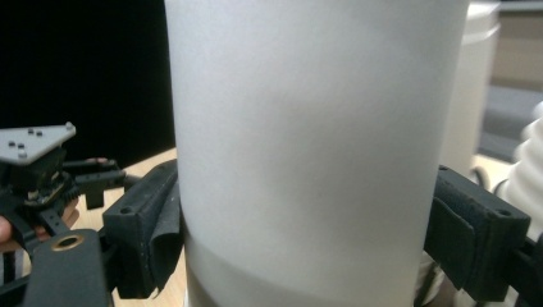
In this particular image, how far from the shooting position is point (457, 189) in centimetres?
7.4

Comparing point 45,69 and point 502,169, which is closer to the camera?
point 502,169

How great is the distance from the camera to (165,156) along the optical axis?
0.541 m

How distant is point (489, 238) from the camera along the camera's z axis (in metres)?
0.064

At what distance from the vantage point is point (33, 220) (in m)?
0.247

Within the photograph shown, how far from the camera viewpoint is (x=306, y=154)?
5.1 cm

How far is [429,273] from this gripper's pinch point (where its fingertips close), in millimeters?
161

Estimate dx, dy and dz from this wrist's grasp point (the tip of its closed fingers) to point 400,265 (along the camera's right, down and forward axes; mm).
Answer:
(22, 20, -46)

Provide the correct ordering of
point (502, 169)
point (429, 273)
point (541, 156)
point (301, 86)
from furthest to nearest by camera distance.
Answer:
point (502, 169) > point (429, 273) > point (541, 156) > point (301, 86)

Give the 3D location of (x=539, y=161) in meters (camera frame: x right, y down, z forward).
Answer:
(0.136, 0.004, 0.140)

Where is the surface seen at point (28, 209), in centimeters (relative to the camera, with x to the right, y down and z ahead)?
(-21.5, 4.9, 24.5)

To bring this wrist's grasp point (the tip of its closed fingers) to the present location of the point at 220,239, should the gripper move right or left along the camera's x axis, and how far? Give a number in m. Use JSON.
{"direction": "left", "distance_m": 0.020}

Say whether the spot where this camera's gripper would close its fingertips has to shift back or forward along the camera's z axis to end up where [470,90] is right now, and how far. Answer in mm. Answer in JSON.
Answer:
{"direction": "forward", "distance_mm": 38}

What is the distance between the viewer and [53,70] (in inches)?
23.79

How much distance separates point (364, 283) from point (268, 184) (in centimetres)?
3.3

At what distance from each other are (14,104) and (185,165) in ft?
2.402

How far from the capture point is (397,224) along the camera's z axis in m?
0.060

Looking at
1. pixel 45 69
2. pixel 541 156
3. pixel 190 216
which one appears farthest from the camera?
pixel 45 69

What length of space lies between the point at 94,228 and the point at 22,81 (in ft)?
1.371

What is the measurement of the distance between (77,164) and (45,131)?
60mm

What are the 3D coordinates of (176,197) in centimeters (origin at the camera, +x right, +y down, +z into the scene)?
(-2.7, 1.3, 8.0)

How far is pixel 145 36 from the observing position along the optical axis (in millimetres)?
718

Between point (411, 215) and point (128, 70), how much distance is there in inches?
31.26

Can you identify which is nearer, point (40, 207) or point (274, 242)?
point (274, 242)

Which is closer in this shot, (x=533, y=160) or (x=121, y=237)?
(x=121, y=237)

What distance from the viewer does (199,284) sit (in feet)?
0.241
